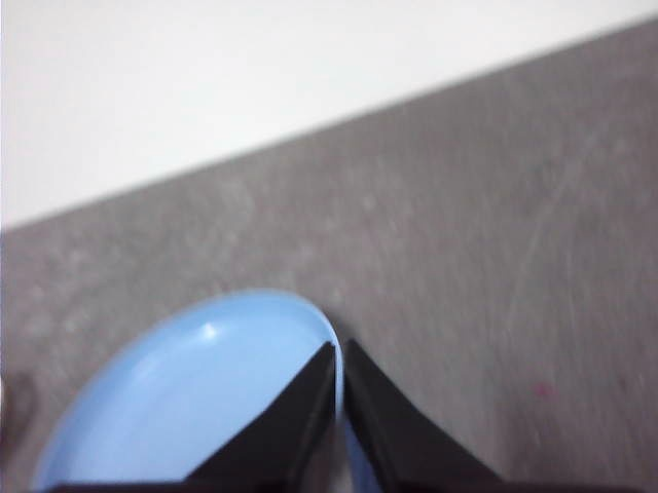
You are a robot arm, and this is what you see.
- Straight-line distance, gripper fingertips to the blue plate at (196, 402) in centimetres? Leave out the unit.
= 22.3
